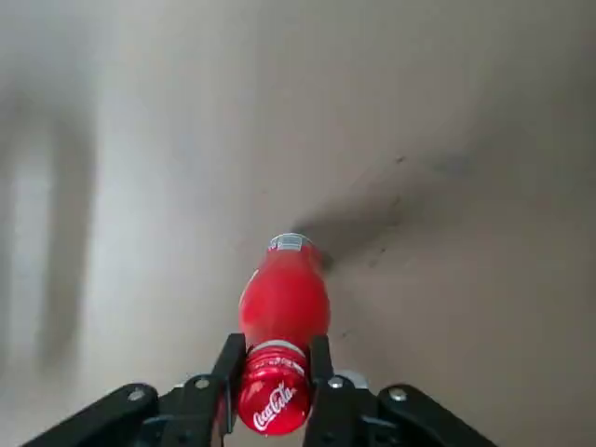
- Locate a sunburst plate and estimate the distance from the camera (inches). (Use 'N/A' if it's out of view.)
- N/A
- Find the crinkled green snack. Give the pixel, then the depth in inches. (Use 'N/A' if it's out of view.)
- N/A
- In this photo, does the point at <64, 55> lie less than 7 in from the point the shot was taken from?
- No
